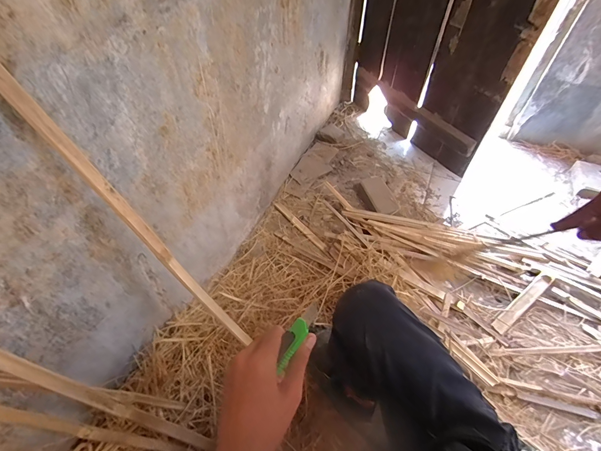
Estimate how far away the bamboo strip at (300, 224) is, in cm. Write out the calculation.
Edge pixels: (274, 202), (327, 251)
True size ≈ 28.6 cm
Size in pixels = √((327 - 274)² + (251 - 202)²) = 72 px
Focal length ≈ 320 px
Depth = focal length × true size / size in pixels = 320 × 28.6 / 72 = 127.1 cm
